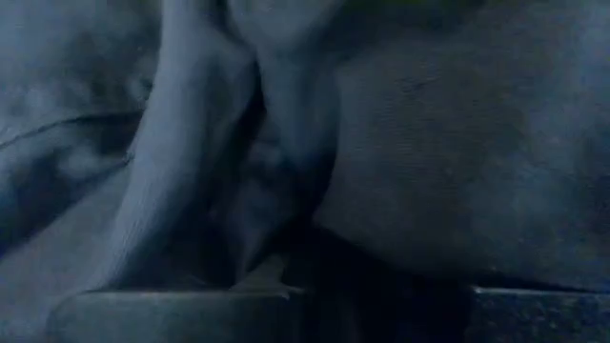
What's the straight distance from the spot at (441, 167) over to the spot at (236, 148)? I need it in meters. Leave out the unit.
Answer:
0.060
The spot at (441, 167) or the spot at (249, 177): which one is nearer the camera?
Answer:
spot at (441, 167)
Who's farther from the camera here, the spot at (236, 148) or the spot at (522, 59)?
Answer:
spot at (236, 148)
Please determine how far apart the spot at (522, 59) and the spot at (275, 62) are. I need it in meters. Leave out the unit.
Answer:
0.062
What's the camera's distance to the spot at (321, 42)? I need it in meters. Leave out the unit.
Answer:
0.081
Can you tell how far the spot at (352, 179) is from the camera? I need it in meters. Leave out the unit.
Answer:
0.081
